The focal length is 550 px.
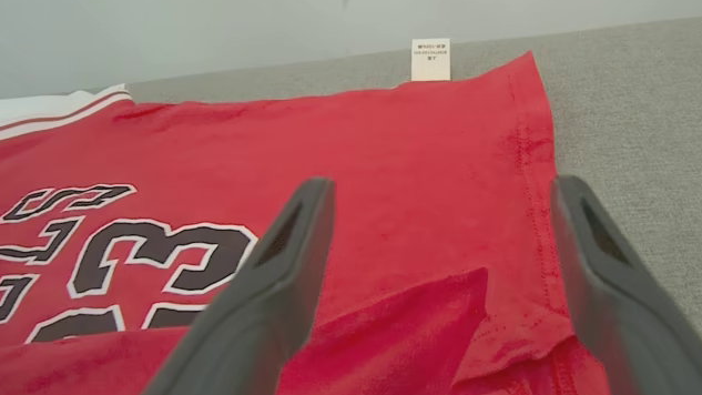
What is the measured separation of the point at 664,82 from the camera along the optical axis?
0.291 m

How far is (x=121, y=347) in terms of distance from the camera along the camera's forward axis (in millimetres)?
221

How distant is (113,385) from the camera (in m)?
0.217

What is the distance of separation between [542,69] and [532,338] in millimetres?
219

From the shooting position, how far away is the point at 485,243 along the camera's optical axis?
0.221 m

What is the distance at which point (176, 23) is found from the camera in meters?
0.610

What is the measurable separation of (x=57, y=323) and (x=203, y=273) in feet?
0.190

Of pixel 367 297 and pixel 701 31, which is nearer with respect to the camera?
pixel 367 297

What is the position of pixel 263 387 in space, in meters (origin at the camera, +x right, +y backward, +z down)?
(-0.011, -0.079, 0.025)

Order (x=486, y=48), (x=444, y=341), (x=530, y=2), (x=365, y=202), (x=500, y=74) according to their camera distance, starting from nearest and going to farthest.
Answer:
(x=444, y=341) < (x=365, y=202) < (x=500, y=74) < (x=486, y=48) < (x=530, y=2)

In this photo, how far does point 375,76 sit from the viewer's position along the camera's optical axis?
0.378m

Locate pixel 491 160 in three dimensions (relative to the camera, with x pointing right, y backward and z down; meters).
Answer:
(0.069, -0.261, -0.018)

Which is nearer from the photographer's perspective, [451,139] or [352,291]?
[352,291]

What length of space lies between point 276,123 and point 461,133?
12.0 cm

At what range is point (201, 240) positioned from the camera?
267 millimetres

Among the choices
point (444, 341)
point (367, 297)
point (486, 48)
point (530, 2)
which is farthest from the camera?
point (530, 2)

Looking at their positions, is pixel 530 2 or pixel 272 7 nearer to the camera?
pixel 530 2

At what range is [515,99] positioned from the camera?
28.5 centimetres

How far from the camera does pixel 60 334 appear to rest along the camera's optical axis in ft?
0.800

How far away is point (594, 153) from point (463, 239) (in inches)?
3.41

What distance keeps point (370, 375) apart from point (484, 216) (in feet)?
0.275

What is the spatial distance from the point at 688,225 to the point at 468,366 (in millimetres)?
112

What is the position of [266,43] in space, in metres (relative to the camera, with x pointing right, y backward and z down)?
(-0.090, -0.605, -0.167)
